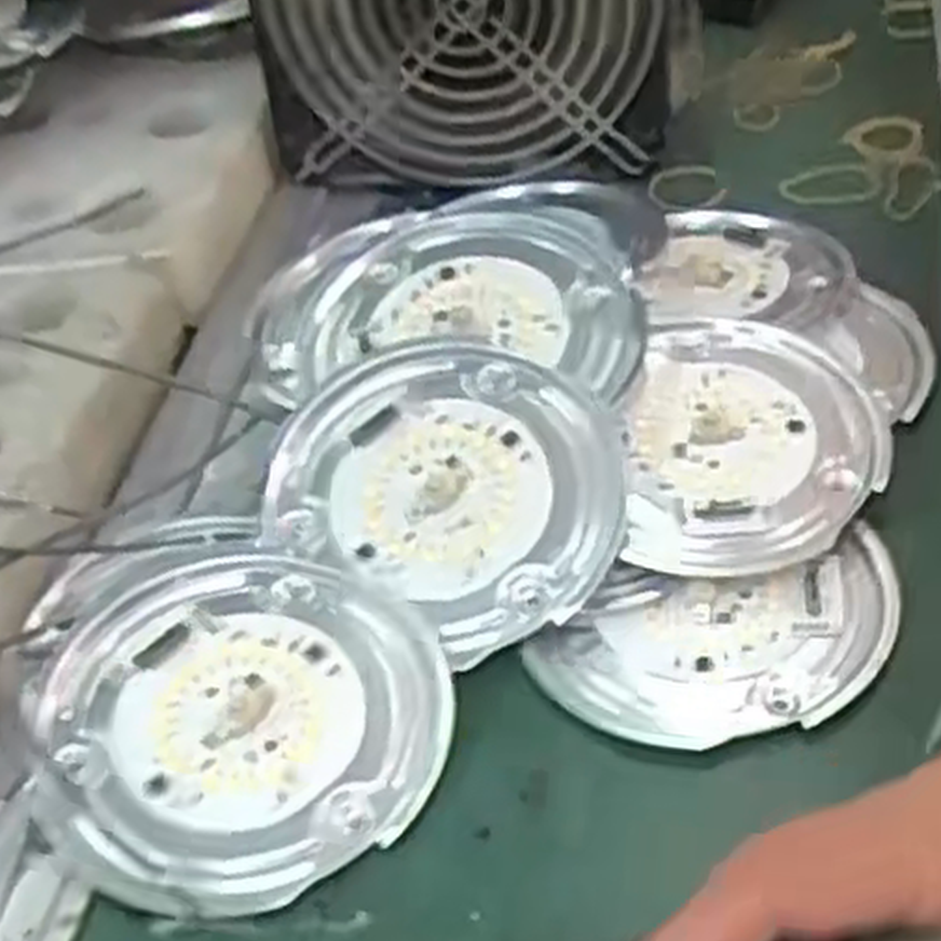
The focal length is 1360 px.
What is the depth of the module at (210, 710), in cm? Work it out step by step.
Edges: (19, 727), (455, 727)
True span ≈ 11.5 cm
Apparent span = 455 - 19 = 436 px
Depth = focal length × true span / apparent span = 1360 × 11.5 / 436 = 35.9 cm
